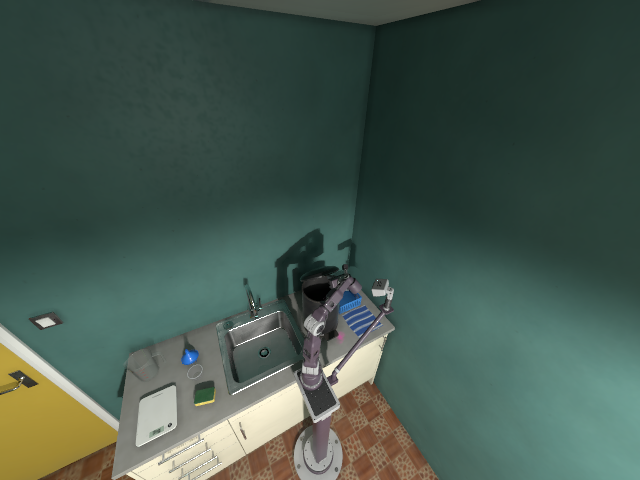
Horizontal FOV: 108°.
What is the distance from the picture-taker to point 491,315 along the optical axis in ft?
3.307

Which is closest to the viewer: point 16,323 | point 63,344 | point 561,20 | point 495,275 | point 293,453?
point 561,20

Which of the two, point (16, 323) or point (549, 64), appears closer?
point (549, 64)

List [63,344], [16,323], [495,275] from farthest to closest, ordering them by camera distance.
[63,344] > [16,323] > [495,275]

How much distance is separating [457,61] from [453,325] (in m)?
1.170

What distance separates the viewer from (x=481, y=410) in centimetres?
118.1

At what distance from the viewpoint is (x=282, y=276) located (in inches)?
68.00

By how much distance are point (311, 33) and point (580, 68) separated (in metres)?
0.966

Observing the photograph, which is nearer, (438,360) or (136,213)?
(136,213)

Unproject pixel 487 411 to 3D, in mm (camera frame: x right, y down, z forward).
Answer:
(827, 846, 1151)

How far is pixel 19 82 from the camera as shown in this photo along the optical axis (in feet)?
2.440

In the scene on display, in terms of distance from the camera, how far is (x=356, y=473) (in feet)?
5.495

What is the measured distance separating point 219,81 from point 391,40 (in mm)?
816

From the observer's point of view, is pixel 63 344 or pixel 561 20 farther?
pixel 63 344

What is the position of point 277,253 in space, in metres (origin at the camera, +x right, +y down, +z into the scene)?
(-0.290, 0.092, 1.594)

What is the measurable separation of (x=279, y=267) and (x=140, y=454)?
3.669ft

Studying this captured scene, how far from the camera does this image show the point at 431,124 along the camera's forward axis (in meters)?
1.029

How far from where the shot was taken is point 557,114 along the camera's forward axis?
67.8 cm

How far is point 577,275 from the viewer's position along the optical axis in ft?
2.391

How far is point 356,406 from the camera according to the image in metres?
2.019

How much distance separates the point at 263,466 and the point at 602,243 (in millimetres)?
2286

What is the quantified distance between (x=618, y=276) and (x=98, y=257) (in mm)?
1932

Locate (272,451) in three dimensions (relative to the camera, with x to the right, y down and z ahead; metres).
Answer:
(-0.360, 1.601, 1.766)
